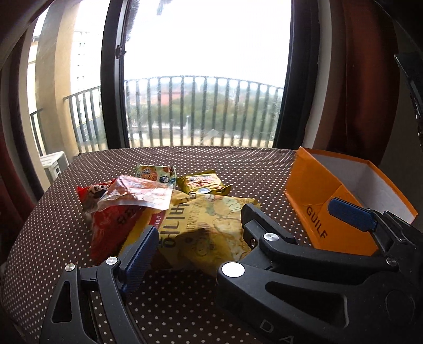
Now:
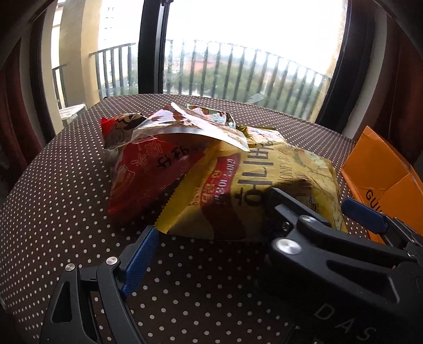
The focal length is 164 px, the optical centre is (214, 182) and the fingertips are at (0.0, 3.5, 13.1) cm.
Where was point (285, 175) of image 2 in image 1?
[189, 226]
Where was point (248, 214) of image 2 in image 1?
[168, 253]
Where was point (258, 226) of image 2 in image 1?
[177, 260]
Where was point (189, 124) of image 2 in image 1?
[128, 196]
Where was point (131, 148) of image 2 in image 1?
[98, 214]
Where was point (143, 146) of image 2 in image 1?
[106, 212]
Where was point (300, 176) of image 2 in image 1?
[201, 226]
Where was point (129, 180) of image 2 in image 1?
[102, 235]
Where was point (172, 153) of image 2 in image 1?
[125, 213]
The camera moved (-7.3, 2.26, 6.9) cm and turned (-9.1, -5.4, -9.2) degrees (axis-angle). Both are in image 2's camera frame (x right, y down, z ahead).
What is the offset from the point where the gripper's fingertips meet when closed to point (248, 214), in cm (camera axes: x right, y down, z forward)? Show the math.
Same point in image 1: (168, 253)
Lens distortion: too large to triangulate
Estimated depth ≈ 11.4 cm
Right of the camera = (x - centre x) * depth / focal length = (248 - 214) * 11.4 / 164 = 2.4 cm
Down from the camera = (y - centre y) * depth / focal length = (214 - 182) * 11.4 / 164 = 2.2 cm
From the fingertips = (right, down, depth) - fingertips = (2.4, 2.2, 11.4) - (0.0, 3.5, 13.1) = (2.4, -1.3, -1.7) cm
Would the fingertips close on that exact spot? maybe
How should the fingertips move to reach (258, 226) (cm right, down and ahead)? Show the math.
Same point in image 1: (177, 260)
Lens distortion: too large to triangulate
Estimated depth ≈ 11.6 cm
Right of the camera ≈ 3.3 cm
Down from the camera ≈ 3.3 cm
From the fingertips = (right, down, depth) - fingertips = (3.3, 3.3, 11.6) - (0.0, 3.5, 13.1) = (3.3, -0.2, -1.5) cm
Would the fingertips close on that exact spot? maybe
